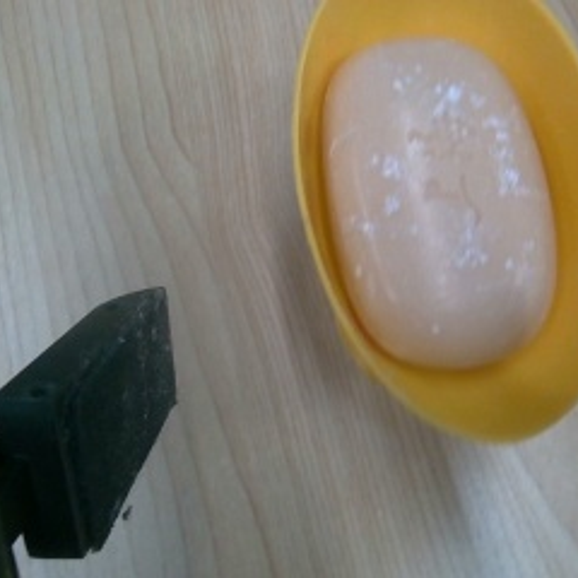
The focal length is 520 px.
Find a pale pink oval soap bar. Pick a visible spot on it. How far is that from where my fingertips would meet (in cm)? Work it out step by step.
Where the fingertips would meet: at (379, 328), depth ≈ 11.2 cm
Pale pink oval soap bar: at (439, 210), depth ≈ 12.7 cm
Ahead = object depth − fingertip depth = 12.7 − 11.2 = 1.5 cm
Right of the fingertips ≈ 1.6 cm
Down from the fingertips ≈ -2.8 cm
Straight-line distance = √(ahead² + right² + down²) = √(1.5² + 1.6² + (-2.8)²) = 3.6 cm
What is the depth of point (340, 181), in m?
0.132
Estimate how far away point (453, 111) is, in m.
0.134
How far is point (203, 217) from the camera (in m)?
0.174
